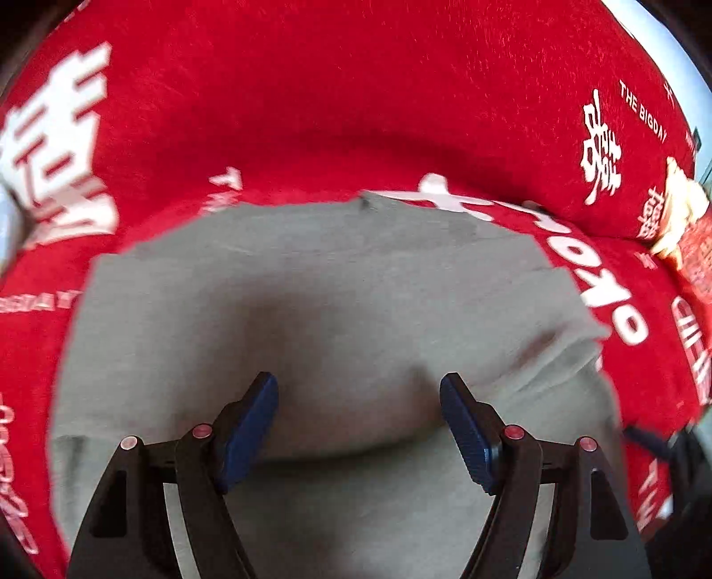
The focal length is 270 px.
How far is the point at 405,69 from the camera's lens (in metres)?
0.198

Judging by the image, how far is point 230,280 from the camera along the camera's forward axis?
0.604 feet

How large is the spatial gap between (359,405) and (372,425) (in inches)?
0.50

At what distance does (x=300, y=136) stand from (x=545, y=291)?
28.4 centimetres

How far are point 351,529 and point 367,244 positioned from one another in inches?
7.83

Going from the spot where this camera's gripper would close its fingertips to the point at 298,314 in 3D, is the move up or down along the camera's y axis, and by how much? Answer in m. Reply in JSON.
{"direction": "up", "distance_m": 0.027}

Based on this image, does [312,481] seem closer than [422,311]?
Yes

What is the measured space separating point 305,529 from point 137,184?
15.63 inches

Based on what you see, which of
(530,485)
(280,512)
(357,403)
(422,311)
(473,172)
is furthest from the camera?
(473,172)

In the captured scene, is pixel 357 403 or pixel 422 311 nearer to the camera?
pixel 357 403

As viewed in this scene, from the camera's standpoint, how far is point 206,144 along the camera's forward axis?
0.229m

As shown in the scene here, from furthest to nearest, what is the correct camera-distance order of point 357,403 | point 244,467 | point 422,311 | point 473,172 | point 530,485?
1. point 473,172
2. point 422,311
3. point 357,403
4. point 244,467
5. point 530,485

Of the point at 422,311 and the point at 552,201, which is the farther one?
the point at 552,201

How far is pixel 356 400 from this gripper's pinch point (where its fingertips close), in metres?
0.020

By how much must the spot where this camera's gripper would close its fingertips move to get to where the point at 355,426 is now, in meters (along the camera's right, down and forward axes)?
(-0.001, 0.028, 0.000)

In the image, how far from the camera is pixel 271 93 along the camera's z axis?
0.202 metres

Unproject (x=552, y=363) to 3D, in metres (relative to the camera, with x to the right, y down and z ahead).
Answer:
(0.141, 0.044, 0.158)

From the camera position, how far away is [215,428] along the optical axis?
7.3 centimetres

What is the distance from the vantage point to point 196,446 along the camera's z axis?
2.48 inches

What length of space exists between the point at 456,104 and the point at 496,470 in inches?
12.31

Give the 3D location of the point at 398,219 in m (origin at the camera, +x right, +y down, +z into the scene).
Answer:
(0.038, -0.079, 0.248)

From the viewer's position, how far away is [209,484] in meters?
0.051

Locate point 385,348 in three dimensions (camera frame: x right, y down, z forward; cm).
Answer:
(1.6, 2.7, 16.3)

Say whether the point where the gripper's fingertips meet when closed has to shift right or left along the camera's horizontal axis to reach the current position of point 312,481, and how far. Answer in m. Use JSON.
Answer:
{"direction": "left", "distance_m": 0.022}

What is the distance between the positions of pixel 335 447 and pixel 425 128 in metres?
0.295

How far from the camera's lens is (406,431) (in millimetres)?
131

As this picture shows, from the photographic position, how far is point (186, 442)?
2.49 inches
